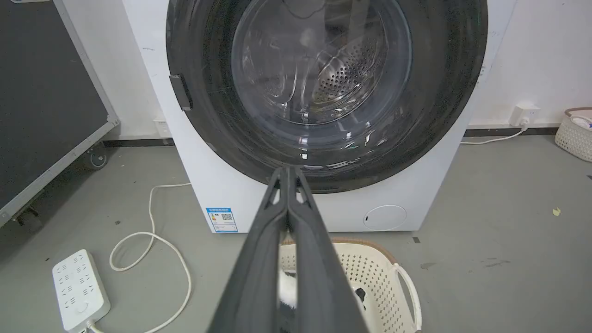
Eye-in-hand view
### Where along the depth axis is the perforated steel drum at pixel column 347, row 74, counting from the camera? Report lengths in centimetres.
Approx. 42.8 centimetres

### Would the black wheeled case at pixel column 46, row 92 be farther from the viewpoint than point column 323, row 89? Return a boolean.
True

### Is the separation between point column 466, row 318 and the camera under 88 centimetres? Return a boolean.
True

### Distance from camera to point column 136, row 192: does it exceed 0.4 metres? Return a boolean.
True

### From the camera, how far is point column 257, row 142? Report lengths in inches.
Approx. 17.8 inches

